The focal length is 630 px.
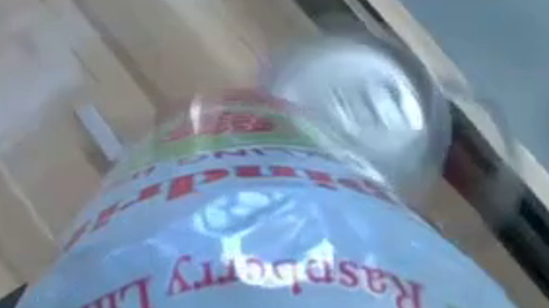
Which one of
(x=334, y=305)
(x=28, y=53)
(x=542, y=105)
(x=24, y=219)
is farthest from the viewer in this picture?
(x=542, y=105)

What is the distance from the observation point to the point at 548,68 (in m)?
1.36

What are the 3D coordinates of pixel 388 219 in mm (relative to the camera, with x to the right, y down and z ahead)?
(13, 8, 75)

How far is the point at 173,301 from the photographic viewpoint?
0.06 m

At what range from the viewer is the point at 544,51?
1371mm

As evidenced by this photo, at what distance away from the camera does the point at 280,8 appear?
0.35 meters

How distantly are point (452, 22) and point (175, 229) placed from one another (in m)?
1.36

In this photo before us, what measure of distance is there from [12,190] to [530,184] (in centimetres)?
26.0

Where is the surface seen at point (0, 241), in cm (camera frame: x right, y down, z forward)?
(-13.4, 4.3, 29.2)

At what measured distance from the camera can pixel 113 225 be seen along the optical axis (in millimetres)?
75

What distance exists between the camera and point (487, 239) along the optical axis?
33.8cm

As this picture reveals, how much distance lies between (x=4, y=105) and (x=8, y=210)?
0.06 m

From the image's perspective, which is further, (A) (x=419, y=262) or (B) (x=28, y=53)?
(B) (x=28, y=53)

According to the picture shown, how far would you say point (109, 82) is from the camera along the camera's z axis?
1.060ft

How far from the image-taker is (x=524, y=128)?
132.0cm

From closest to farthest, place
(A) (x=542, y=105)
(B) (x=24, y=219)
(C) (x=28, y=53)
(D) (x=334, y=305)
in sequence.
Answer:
(D) (x=334, y=305) → (B) (x=24, y=219) → (C) (x=28, y=53) → (A) (x=542, y=105)

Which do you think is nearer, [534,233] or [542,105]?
[534,233]

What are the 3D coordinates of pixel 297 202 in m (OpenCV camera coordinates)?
(0.002, 0.006, 0.074)

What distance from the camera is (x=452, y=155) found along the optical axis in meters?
0.34

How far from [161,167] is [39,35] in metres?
0.27

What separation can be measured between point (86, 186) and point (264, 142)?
0.774ft

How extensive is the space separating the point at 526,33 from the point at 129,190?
4.633 feet

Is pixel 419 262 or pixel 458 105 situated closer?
pixel 419 262
